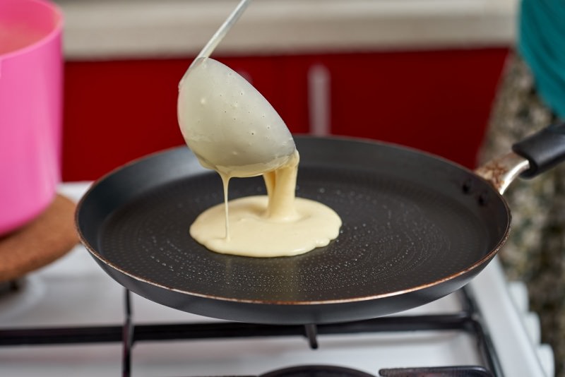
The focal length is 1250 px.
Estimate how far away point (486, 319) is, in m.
0.71
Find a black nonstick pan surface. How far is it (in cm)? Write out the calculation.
Pixel: (320, 285)
Endpoints: (83, 239), (507, 229)
Size in the image = √((507 − 83)² + (239 − 229)²) = 424 px
Actual size ≈ 24.3 cm
Distance from the camera = focal length × actual size / size in the image = 1250 × 24.3 / 424 = 71.6 cm
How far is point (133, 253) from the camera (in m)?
0.70
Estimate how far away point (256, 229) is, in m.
0.72
